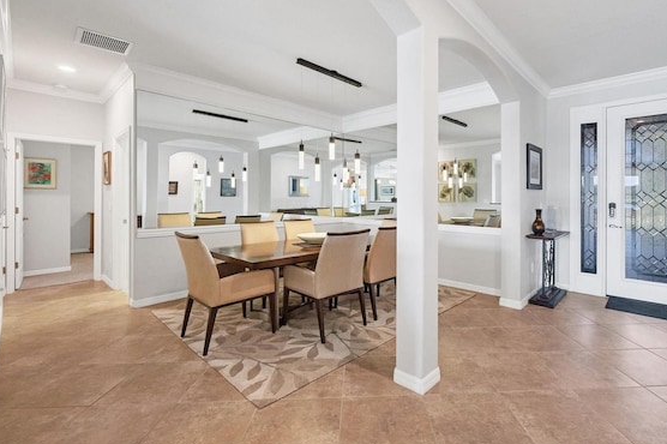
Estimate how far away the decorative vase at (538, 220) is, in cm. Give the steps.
Endpoints: (538, 208), (538, 236)
Physical span ≈ 31.4 cm
Span in pixels = 236 - 208 = 28 px
Focal length ≈ 330 px
Distance = focal length · physical span / span in pixels = 330 · 31.4 / 28 = 370.1 cm
